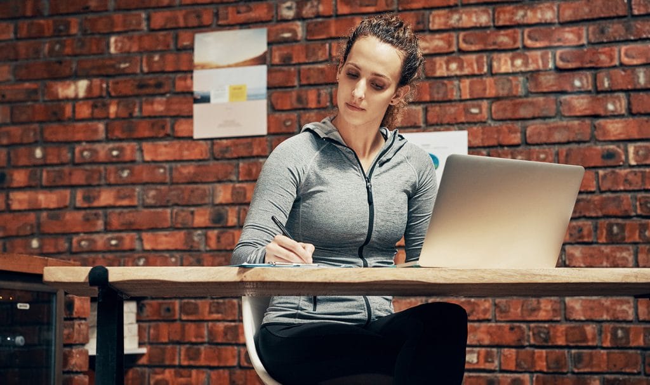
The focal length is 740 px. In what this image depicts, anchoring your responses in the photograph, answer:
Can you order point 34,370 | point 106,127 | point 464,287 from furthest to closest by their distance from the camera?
point 106,127, point 34,370, point 464,287

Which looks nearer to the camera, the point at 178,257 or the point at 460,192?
the point at 460,192

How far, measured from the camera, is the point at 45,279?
3.55ft

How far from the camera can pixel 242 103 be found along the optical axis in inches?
112

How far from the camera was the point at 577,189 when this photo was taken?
1.28 metres

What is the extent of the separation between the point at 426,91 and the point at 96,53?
52.9 inches

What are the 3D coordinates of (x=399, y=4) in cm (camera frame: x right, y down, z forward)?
(28, -71, 279)

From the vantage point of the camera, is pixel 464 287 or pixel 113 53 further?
pixel 113 53

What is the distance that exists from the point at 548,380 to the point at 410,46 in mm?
1373

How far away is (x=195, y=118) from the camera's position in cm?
288

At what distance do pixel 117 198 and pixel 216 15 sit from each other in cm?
82

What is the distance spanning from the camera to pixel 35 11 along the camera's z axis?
3043mm

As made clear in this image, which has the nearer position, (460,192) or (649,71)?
(460,192)

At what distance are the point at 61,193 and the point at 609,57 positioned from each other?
7.07ft

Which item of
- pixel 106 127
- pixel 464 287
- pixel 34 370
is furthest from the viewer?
pixel 106 127

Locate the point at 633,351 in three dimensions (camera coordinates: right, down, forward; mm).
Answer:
(1058, 547, 2525)

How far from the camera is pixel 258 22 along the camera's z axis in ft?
9.45

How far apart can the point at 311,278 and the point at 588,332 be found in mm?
1779

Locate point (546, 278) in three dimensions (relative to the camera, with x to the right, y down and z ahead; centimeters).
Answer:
(33, 13, 108)

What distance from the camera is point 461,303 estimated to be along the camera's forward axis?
263cm

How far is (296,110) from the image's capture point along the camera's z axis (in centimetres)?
282

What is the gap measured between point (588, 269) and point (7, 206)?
2522mm

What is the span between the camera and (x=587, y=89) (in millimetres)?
2641
